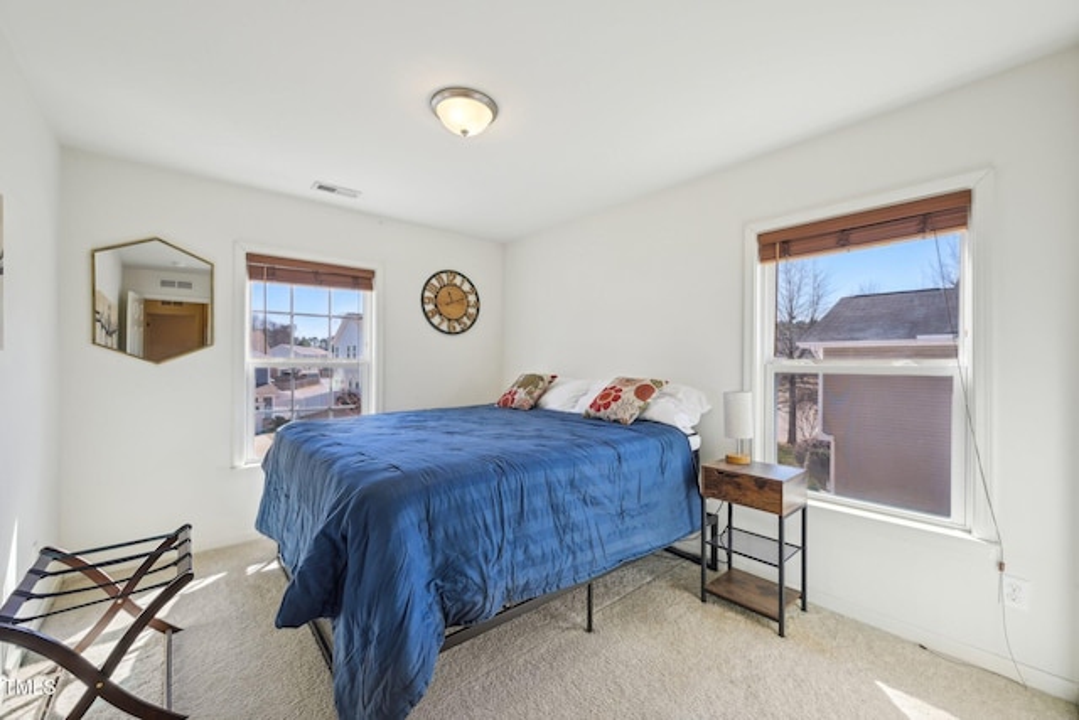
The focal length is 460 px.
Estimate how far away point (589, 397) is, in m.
3.266
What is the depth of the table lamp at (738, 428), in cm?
239.8
